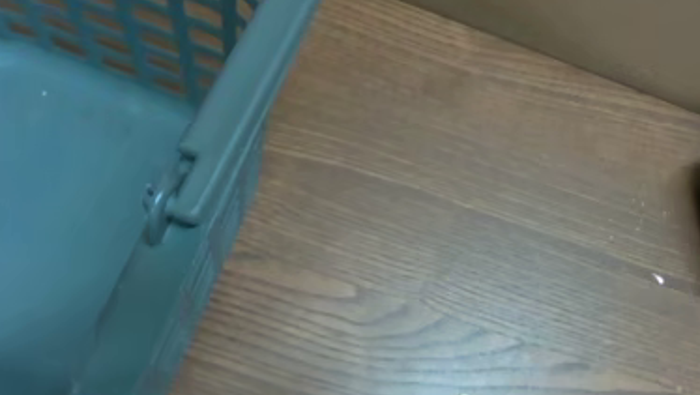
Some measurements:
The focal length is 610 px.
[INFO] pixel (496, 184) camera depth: 48.9 cm
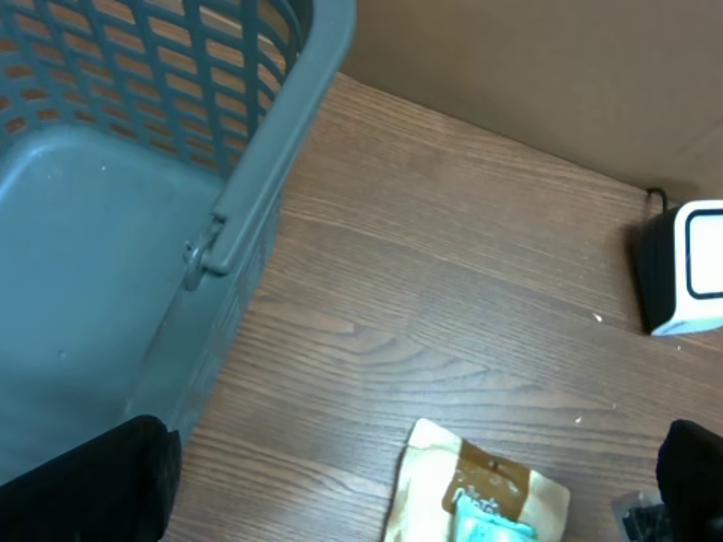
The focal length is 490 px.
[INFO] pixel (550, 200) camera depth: 51.7 cm
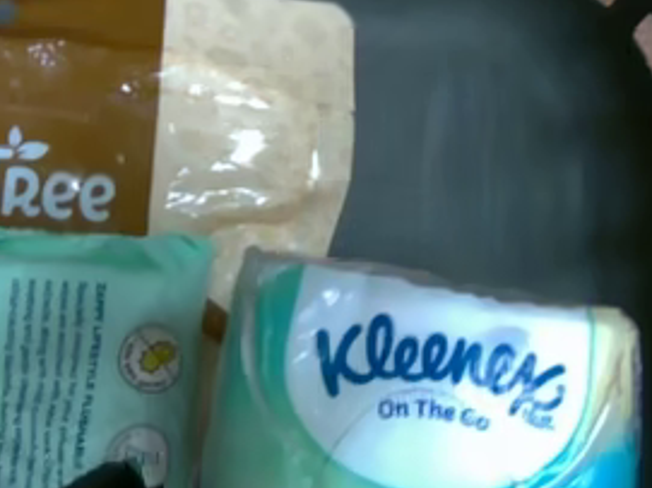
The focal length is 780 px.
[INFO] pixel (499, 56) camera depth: 20.5 cm
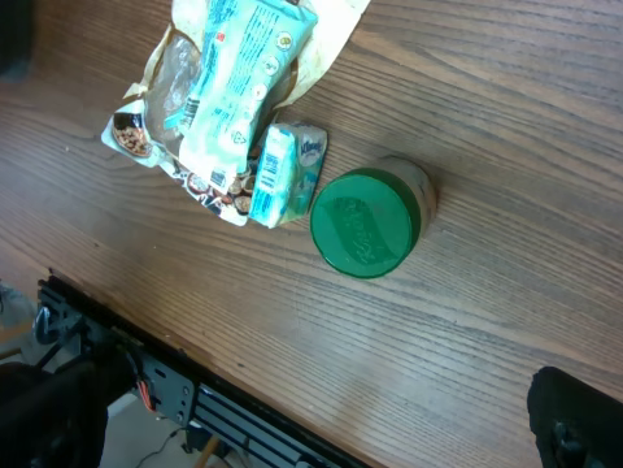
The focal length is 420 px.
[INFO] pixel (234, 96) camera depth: 30.5 cm
